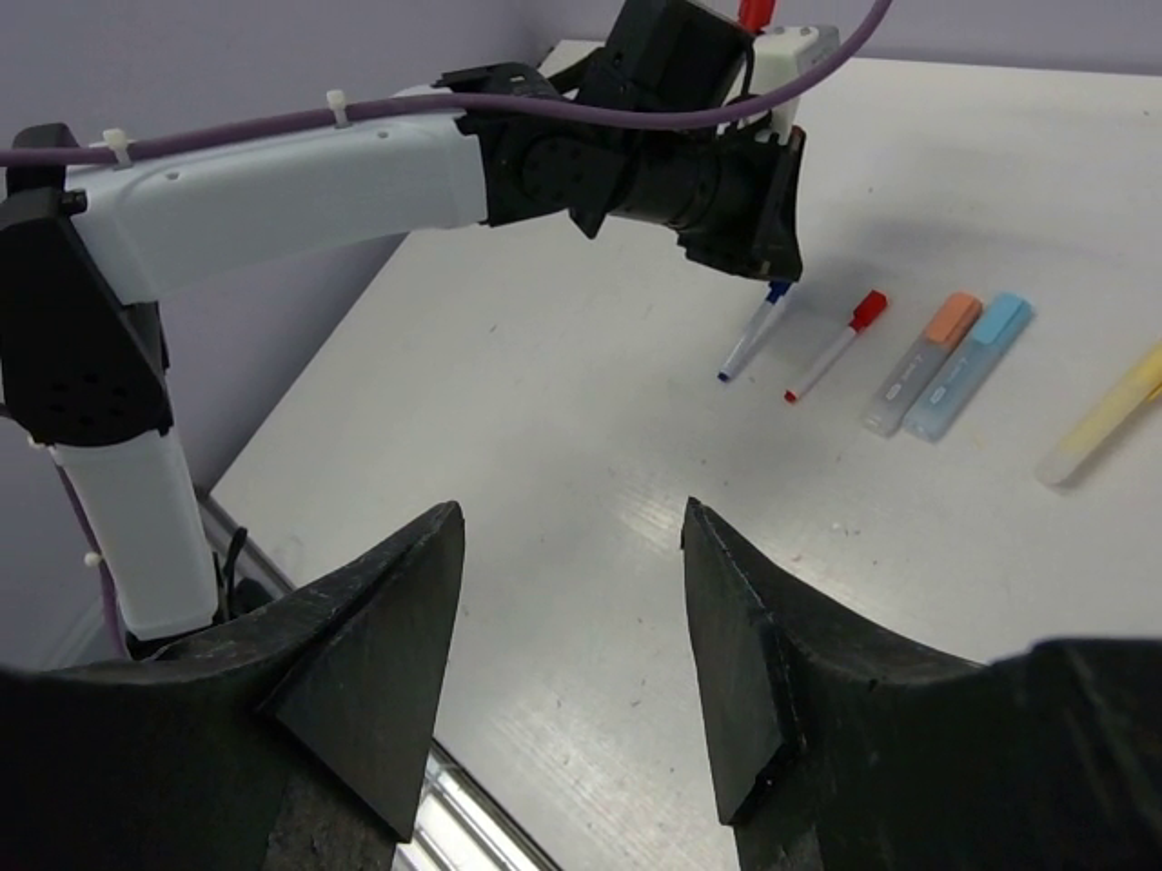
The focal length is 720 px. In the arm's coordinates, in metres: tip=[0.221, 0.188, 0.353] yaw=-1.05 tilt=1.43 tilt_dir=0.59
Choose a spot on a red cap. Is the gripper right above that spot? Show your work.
Red cap: at (874, 307)
Going straight down, the gripper lands at: (848, 738)
Offset right in the picture ≈ 0.069 m
Offset up in the picture ≈ 0.291 m
Picture right, in the arm's axes = (cos(yaw), sin(yaw)) = (cos(-1.05), sin(-1.05)) = (0.498, -0.867)
Picture up, in the arm's axes = (-sin(yaw), cos(yaw)) = (0.867, 0.498)
Move = offset right × picture right + offset up × picture up = 0.069 × (0.498, -0.867) + 0.291 × (0.867, 0.498) = (0.287, 0.085) m
Target = tip + move = (0.221, 0.188) + (0.287, 0.085) = (0.508, 0.273) m
Length of the move = √(0.287² + 0.085²) = 0.299 m
Lined up (within 0.02 m)? 0.299 ≥ 0.02, so no
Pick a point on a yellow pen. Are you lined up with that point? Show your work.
Yellow pen: at (1099, 427)
Going straight down, the gripper lands at: (848, 738)
Offset right in the picture ≈ 0.175 m
Offset up in the picture ≈ 0.162 m
Picture right, in the arm's axes = (cos(yaw), sin(yaw)) = (cos(-1.05), sin(-1.05)) = (0.498, -0.867)
Picture up, in the arm's axes = (-sin(yaw), cos(yaw)) = (0.867, 0.498)
Move = offset right × picture right + offset up × picture up = 0.175 × (0.498, -0.867) + 0.162 × (0.867, 0.498) = (0.228, -0.071) m
Target = tip + move = (0.221, 0.188) + (0.228, -0.071) = (0.449, 0.117) m
Length of the move = √(0.228² + (-0.071)²) = 0.239 m
Lined up (within 0.02 m)? 0.239 ≥ 0.02, so no
